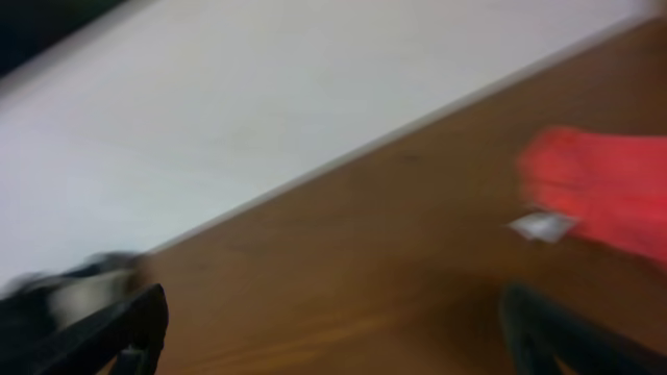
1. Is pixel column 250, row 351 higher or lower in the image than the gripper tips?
lower
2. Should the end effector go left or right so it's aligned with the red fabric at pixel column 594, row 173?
right
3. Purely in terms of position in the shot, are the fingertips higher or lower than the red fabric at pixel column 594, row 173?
lower
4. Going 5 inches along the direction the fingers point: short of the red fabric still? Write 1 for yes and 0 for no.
1
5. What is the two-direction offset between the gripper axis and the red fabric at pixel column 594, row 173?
right by 11.8 inches; down by 2.9 inches
